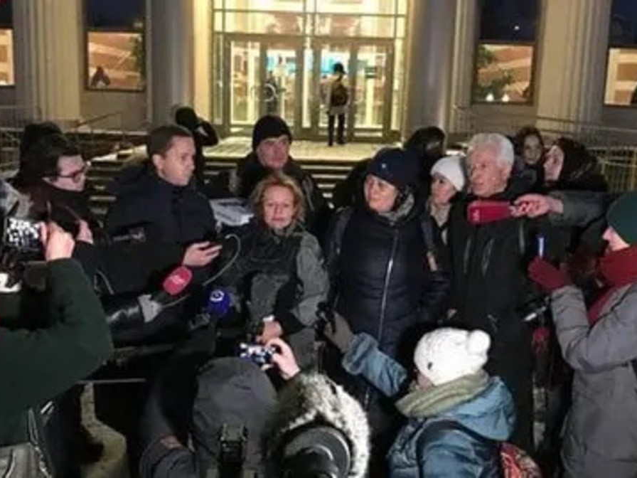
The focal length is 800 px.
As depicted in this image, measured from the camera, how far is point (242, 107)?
73.4 feet

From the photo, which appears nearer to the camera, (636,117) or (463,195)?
(463,195)

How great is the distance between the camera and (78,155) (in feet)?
15.9

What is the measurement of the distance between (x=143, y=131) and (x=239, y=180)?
48.7 ft

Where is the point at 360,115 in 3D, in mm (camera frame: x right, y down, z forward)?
(1181, -3442, 22241)

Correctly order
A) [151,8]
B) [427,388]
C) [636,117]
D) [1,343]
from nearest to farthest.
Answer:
[1,343] → [427,388] → [151,8] → [636,117]

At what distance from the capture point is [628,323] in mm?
3400

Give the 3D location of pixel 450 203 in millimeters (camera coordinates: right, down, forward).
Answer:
(844, -230, 5095)

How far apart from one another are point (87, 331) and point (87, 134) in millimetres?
18411

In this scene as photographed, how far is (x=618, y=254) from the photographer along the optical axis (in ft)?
11.6

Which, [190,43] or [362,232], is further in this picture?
[190,43]

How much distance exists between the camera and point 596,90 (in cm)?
1884

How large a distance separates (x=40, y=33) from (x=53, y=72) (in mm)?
957

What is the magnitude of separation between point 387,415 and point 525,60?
61.9ft

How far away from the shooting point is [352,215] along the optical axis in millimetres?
4811

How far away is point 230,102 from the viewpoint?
22.3 metres

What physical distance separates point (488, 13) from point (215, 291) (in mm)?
18941

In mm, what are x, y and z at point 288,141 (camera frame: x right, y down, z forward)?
(-243, -785, 6408)

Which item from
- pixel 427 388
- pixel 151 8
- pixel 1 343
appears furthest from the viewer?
pixel 151 8

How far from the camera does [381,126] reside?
871 inches

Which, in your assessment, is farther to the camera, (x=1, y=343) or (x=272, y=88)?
(x=272, y=88)

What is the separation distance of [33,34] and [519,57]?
12.5 metres

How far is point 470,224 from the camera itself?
4.62 meters
